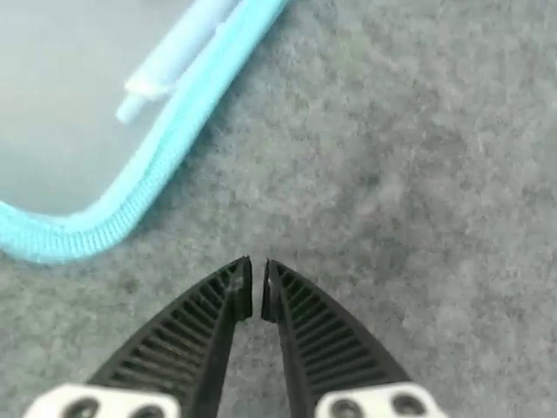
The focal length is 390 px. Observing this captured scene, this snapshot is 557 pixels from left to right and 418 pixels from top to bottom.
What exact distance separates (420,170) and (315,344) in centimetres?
10.0

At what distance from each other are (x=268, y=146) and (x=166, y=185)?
41mm

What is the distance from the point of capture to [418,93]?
0.564 feet

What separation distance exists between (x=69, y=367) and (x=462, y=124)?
0.179m

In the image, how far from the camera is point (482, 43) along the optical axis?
0.183 meters

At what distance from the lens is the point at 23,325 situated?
128 millimetres

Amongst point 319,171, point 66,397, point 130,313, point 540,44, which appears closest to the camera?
point 66,397

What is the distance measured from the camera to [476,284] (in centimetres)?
16.2

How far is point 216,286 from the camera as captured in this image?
0.388 ft

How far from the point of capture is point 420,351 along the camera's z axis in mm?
152

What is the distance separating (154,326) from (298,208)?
7.3 centimetres

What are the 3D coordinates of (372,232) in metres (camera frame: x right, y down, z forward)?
(0.034, 0.009, 0.156)

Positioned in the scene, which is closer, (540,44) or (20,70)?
(20,70)

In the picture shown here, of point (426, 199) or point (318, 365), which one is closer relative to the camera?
point (318, 365)

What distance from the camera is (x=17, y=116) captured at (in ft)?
0.452

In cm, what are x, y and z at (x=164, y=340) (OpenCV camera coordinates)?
(-2.9, 3.1, 9.3)

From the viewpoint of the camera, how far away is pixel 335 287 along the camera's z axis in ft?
0.491

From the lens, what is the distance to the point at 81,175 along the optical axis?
0.455 ft

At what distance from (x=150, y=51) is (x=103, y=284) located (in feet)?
0.290

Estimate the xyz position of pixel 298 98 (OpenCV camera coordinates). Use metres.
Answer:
(0.005, -0.045, 0.160)

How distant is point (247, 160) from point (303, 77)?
0.142ft

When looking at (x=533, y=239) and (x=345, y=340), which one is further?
(x=533, y=239)

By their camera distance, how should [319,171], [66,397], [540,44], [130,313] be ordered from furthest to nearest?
[540,44] → [319,171] → [130,313] → [66,397]
